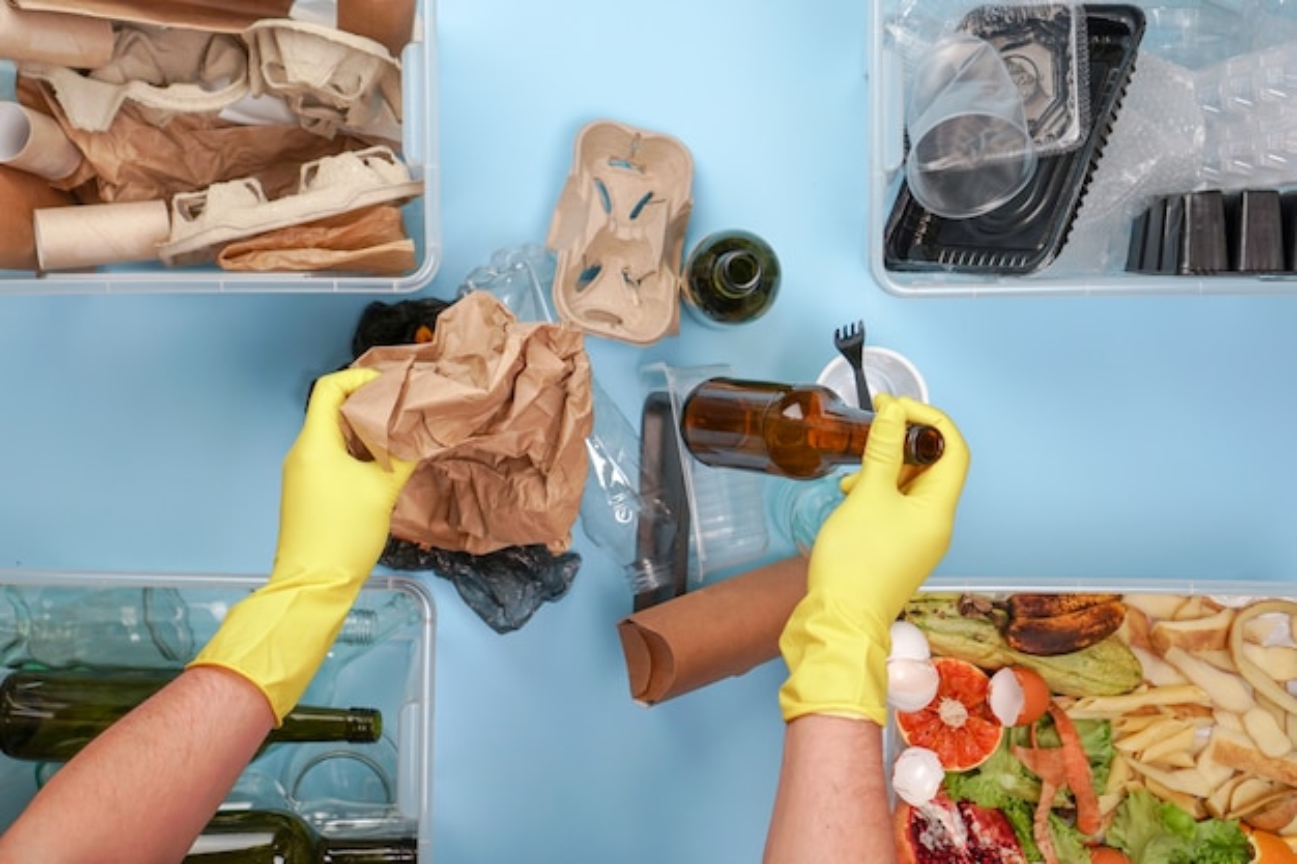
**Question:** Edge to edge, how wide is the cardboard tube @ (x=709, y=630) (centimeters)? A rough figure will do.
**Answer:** That'd be about 7cm.

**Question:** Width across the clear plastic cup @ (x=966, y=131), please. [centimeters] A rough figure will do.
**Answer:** I'd estimate 9cm.

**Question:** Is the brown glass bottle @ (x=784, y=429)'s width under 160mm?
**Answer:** Yes.

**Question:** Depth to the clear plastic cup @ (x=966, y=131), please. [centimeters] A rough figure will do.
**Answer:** I'd say 132cm.

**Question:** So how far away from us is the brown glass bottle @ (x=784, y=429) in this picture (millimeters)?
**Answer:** Looks like 1277mm.

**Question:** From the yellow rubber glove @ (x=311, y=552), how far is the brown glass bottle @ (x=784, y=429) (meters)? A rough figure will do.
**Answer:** Approximately 0.36m.

